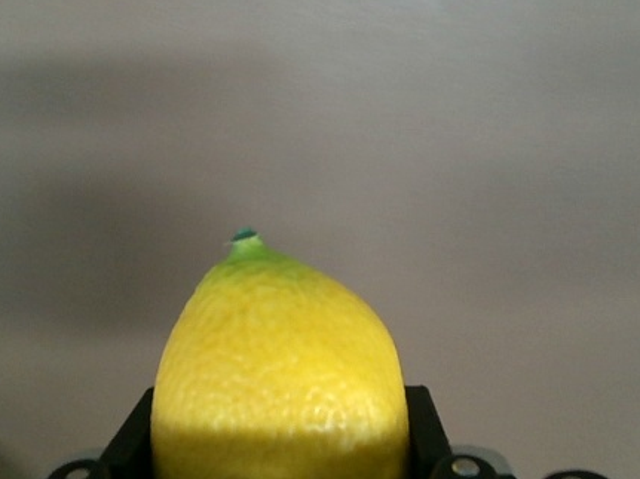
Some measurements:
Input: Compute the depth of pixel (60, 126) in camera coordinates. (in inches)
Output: 11.3 inches.
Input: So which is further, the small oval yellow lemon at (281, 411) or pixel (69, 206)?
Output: Pixel (69, 206).
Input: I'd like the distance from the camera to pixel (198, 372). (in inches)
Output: 5.0 inches.
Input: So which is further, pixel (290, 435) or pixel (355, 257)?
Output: Pixel (355, 257).
